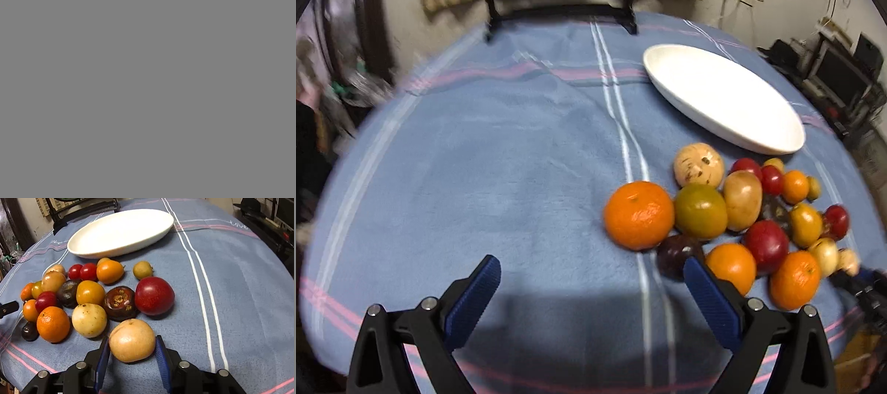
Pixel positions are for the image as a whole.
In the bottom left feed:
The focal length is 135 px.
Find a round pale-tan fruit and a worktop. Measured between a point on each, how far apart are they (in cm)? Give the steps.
Round pale-tan fruit: at (132, 339), depth ≈ 10.2 cm
Worktop: at (234, 284), depth ≈ 14.3 cm
Gap across the image ≈ 14.7 cm
Depth gap = 14.3 − 10.2 = 4.1 cm
Straight-line distance = √(gap across the image² + depth gap²) = √(14.7² + 4.1²) = 15.3 cm
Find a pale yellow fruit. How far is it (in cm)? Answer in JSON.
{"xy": [89, 320], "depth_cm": 12.8}
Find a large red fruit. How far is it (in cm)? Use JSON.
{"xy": [154, 296], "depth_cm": 12.7}
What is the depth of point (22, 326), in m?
0.18
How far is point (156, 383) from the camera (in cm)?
10.0
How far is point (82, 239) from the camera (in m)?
0.31
